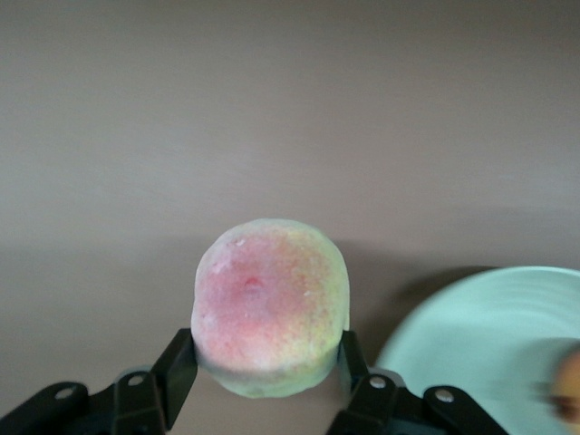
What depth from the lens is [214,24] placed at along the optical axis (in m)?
0.284

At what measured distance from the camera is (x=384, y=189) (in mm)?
274

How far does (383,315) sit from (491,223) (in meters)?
0.110

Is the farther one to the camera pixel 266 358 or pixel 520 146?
pixel 520 146

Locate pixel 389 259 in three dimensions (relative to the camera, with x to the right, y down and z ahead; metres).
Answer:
(0.075, 0.032, 0.273)

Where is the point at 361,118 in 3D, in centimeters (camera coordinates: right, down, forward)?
(5.4, -7.9, 27.6)

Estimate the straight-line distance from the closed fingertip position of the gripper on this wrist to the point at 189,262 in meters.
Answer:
0.141

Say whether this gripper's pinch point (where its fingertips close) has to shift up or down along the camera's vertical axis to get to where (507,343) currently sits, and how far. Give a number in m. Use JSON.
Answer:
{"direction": "down", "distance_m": 0.035}

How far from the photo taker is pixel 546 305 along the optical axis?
259 millimetres

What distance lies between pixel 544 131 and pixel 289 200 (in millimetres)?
204

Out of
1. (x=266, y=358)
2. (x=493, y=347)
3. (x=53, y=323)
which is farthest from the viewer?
(x=53, y=323)

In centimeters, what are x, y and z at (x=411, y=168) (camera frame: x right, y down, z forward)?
(9.3, -4.0, 27.3)

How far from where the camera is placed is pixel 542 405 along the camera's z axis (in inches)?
10.24

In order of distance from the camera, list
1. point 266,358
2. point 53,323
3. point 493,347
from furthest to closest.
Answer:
point 53,323, point 493,347, point 266,358

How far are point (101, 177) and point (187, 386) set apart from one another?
212mm

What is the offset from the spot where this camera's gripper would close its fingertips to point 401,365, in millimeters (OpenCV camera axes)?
(90, 47, 89)

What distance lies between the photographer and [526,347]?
0.858ft

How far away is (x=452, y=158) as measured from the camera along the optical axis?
272 mm

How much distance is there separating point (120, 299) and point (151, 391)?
201mm

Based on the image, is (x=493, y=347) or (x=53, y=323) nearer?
(x=493, y=347)

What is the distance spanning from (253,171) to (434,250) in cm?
15.5

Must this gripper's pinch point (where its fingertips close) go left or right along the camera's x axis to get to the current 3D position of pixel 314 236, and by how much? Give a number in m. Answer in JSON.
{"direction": "right", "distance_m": 0.020}

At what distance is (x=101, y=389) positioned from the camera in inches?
11.19

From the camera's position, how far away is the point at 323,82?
27.8cm

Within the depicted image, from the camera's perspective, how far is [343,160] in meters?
0.276

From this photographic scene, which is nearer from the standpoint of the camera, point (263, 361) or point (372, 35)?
point (263, 361)

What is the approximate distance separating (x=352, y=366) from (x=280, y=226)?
0.202 ft
